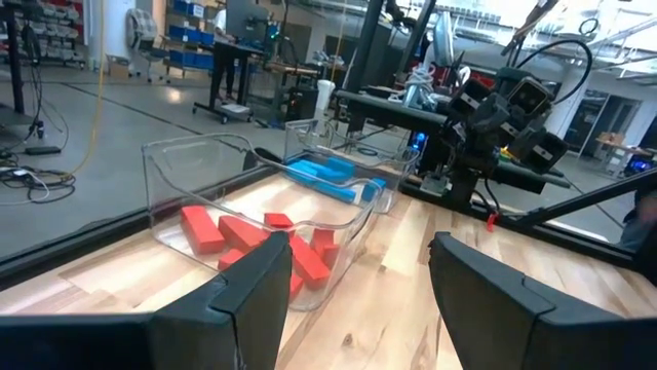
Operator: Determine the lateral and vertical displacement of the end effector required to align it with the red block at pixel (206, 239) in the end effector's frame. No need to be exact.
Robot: Move 154 millimetres left and 130 millimetres down.
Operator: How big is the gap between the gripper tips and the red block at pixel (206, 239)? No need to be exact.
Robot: It measures 313 millimetres.
